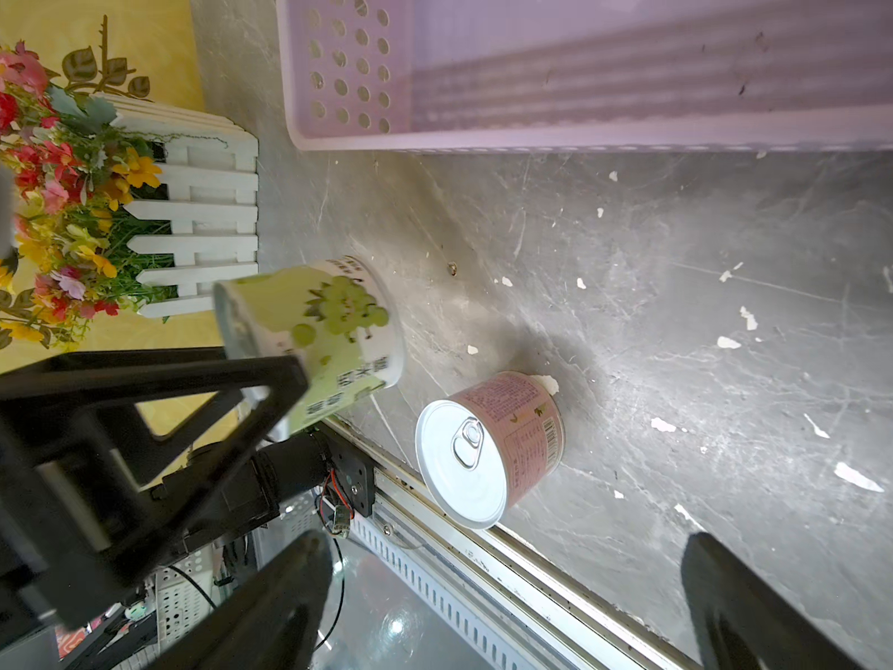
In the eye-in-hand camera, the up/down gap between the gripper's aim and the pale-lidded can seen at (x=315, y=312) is 2.1 cm up.
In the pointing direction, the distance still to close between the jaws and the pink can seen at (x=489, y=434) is 10.0 cm.
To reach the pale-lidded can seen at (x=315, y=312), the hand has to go left.
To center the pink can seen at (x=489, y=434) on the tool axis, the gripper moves 0.5 cm to the left and 4.9 cm down.
